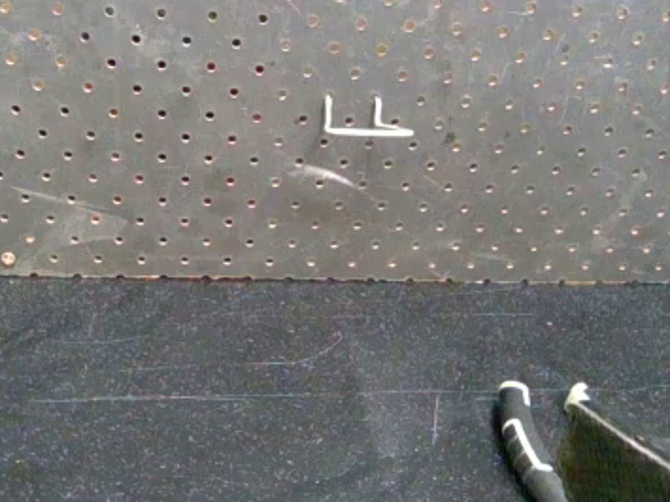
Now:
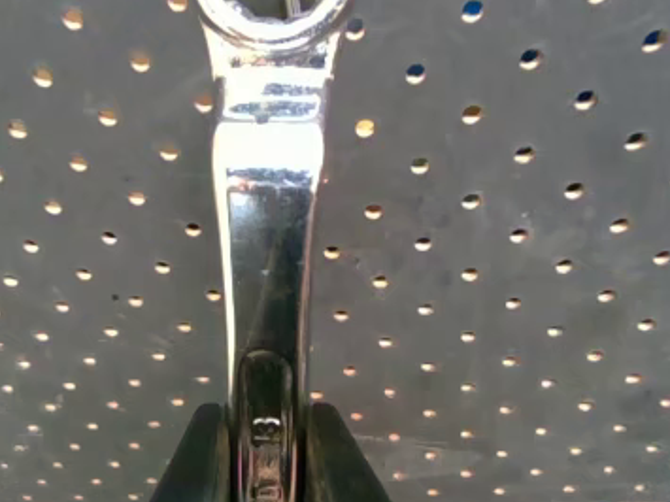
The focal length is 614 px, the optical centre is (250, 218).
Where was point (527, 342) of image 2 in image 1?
[146, 121]
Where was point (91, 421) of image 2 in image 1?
out of view
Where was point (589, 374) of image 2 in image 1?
[184, 151]
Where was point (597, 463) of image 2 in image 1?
[198, 234]
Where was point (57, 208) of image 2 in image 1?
out of view
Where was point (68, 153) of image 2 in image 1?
out of view
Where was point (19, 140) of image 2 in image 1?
out of view
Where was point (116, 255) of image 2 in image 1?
out of view
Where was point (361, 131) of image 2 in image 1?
out of view
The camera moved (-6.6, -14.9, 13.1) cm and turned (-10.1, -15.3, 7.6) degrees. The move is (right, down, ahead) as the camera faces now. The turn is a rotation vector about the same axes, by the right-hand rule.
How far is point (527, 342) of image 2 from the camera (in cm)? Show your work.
Match in image 1: (146, 121)
Lens distortion: small
Without the rotation = (146, 121) rotated by (10.1, 15.3, -7.6) degrees = (290, 12)
Disparity in y = 12 - 342 = -330 px
Pixels from centre = 12 - 218 = -206 px
Depth = (focal length * move down - pixels from centre * move ahead) / disparity = (614 * (-14.9) - (-206) * 13.1) / (-330) = (-9148.6 - (-2698.6)) / (-330) = -6450 / (-330) = 19.5 cm
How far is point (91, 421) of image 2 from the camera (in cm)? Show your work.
Match in image 1: out of view, so can't triangulate
Depth by eye ~ 24.0 cm
